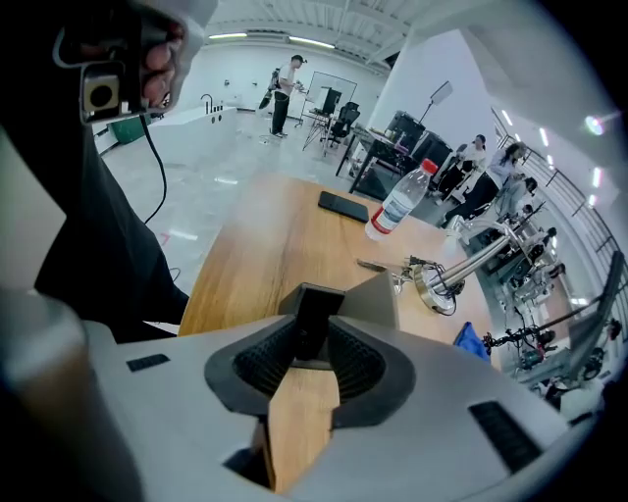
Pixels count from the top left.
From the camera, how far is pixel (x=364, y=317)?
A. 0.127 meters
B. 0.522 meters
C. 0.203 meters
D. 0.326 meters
A
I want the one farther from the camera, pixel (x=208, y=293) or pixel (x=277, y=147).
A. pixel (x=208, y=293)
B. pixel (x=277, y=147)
B
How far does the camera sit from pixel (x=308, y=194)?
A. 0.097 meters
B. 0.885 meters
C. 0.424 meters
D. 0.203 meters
C
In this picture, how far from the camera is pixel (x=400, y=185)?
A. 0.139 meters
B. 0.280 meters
B
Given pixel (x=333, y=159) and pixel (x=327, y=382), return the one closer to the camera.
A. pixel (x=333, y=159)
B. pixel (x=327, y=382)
B
